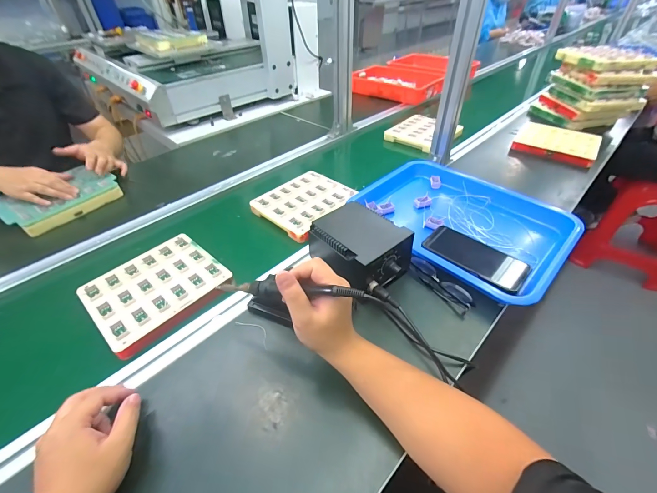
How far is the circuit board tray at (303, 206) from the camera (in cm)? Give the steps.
Edges: (249, 204), (357, 191)
Real size ≈ 25.4 cm
Size in the image = √((357 − 249)² + (204 − 191)²) = 109 px
Focal length ≈ 310 px
Distance = focal length × real size / size in the image = 310 × 25.4 / 109 = 72.2 cm
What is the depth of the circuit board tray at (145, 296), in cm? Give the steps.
Edges: (99, 331), (209, 253)
Real size ≈ 23.9 cm
Size in the image = √((209 − 99)² + (331 − 253)²) = 135 px
Distance = focal length × real size / size in the image = 310 × 23.9 / 135 = 54.9 cm
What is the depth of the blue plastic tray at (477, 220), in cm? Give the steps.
Edges: (364, 188), (545, 292)
Real size ≈ 44.4 cm
Size in the image = √((545 − 364)² + (292 − 188)²) = 209 px
Distance = focal length × real size / size in the image = 310 × 44.4 / 209 = 65.9 cm
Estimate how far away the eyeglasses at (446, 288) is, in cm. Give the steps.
Edges: (412, 257), (469, 309)
Real size ≈ 13.4 cm
Size in the image = √((469 − 412)² + (309 − 257)²) = 77 px
Distance = focal length × real size / size in the image = 310 × 13.4 / 77 = 53.9 cm
